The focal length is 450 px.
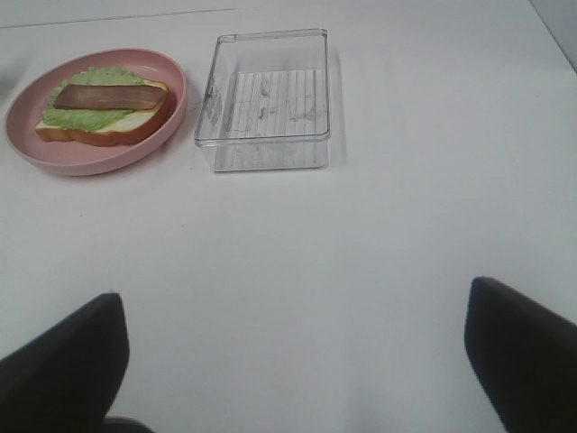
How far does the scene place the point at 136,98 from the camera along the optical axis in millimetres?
507

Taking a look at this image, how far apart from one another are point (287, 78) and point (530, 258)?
34.0 centimetres

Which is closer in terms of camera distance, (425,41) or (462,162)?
(462,162)

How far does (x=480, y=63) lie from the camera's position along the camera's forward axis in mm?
537

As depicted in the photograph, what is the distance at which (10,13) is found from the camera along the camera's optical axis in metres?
0.726

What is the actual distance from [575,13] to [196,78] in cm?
46.8

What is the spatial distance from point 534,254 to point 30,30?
2.405 feet

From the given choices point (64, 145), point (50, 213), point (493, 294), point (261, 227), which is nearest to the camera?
point (493, 294)

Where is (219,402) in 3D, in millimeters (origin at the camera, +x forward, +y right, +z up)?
(323, -49, -143)

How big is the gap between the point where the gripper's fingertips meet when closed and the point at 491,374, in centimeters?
5.1

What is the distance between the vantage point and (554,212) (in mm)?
396

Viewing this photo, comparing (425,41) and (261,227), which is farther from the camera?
(425,41)

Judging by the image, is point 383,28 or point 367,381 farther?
point 383,28

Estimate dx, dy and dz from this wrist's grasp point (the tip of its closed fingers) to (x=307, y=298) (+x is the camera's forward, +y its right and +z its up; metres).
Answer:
(0.246, 0.015, -0.048)

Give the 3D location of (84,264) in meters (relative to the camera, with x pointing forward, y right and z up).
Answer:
(0.410, -0.184, -0.058)

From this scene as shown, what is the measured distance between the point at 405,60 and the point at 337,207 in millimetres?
242

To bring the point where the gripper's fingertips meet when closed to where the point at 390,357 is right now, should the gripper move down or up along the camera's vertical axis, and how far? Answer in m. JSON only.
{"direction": "down", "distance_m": 0.083}

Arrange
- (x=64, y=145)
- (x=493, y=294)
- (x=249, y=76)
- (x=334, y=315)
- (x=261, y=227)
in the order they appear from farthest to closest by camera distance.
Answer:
(x=249, y=76) → (x=64, y=145) → (x=261, y=227) → (x=334, y=315) → (x=493, y=294)

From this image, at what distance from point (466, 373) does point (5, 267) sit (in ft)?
1.310

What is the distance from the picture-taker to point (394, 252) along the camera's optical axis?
386mm

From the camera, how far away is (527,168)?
0.430m

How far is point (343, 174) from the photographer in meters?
0.449

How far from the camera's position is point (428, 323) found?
1.128 ft

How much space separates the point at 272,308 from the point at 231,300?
0.036 metres

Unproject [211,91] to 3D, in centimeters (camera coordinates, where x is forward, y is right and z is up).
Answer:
(49.6, -8.5, 12.0)

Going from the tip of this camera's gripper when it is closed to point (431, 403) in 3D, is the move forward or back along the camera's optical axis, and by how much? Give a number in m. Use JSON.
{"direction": "forward", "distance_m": 0.187}

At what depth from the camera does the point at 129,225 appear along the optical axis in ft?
1.424
